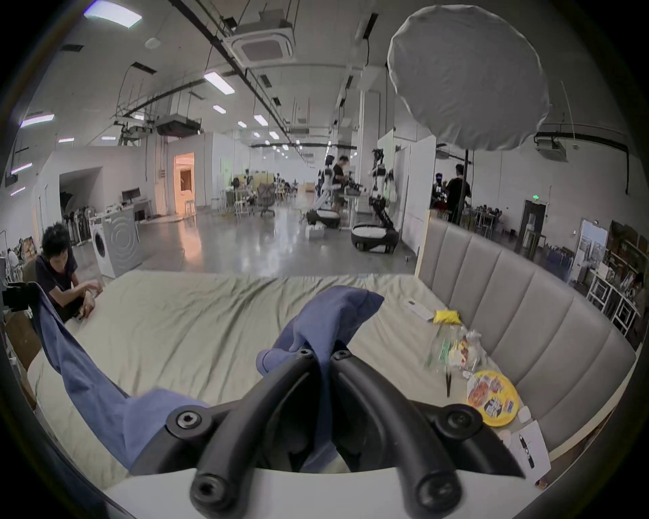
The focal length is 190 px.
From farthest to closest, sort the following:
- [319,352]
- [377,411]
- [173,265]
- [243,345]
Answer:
[173,265] → [243,345] → [319,352] → [377,411]

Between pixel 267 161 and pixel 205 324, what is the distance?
7.090 meters

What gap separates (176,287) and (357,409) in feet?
3.595

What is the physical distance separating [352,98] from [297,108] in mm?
2140

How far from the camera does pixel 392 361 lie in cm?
51.6

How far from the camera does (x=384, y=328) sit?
2.156 feet

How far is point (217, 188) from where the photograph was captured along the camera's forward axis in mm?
5998

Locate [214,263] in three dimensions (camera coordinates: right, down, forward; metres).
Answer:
(-1.524, 0.043, 2.369)

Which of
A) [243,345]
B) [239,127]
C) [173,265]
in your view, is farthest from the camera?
[239,127]

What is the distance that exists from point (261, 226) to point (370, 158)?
3.680 metres

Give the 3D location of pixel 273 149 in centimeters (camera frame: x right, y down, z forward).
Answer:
(-188.7, -404.1, 615.2)

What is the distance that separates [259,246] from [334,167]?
225.9cm

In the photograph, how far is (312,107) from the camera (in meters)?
5.638

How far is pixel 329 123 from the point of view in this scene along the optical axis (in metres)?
6.024

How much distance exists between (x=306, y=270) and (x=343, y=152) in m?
5.632

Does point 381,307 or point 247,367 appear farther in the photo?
point 381,307

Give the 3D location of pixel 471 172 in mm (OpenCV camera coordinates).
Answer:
(5670, -3381, 5493)

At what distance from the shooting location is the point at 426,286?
930mm

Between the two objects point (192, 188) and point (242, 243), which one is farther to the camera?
point (192, 188)

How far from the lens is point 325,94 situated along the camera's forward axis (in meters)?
5.046

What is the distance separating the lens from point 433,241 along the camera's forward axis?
88.0 cm

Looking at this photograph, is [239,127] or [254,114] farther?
[239,127]

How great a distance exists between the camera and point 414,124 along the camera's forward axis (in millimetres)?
5177
